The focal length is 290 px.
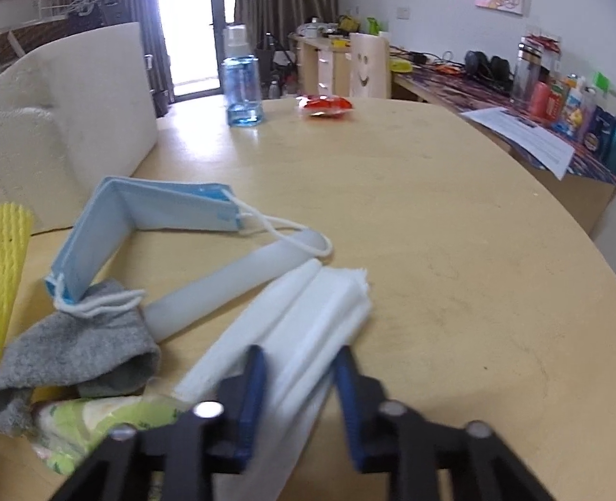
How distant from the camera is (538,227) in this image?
0.647ft

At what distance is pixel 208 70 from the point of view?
2.964 m

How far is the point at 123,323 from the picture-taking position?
0.106 m

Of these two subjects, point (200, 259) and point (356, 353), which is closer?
point (356, 353)

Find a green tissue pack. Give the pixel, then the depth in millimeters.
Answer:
[84, 422], 76 millimeters

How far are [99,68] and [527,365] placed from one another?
0.373 m

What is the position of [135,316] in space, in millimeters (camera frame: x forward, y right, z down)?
(111, -76, 28)

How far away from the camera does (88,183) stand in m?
0.187

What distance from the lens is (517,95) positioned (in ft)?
2.023

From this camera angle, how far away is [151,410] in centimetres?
8.2

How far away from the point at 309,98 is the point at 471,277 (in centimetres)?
29.2

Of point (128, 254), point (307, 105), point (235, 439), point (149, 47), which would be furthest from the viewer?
point (149, 47)

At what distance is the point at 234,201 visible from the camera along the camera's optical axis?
6.32 inches

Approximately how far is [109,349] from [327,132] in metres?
0.279

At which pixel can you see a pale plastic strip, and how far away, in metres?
[227,283], 0.138 metres

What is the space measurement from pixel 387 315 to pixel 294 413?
0.216 ft

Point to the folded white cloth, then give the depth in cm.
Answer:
(299,336), 11.4 cm

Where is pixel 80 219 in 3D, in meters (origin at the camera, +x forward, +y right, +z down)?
(0.131, -0.131, -0.021)

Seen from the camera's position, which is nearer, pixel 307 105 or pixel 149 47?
pixel 307 105

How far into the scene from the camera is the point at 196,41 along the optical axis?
2.642m
